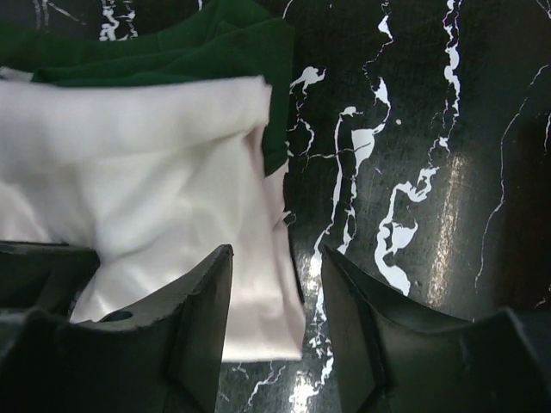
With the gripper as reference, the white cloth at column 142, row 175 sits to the left.
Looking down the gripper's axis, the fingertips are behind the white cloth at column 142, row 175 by 5 cm.
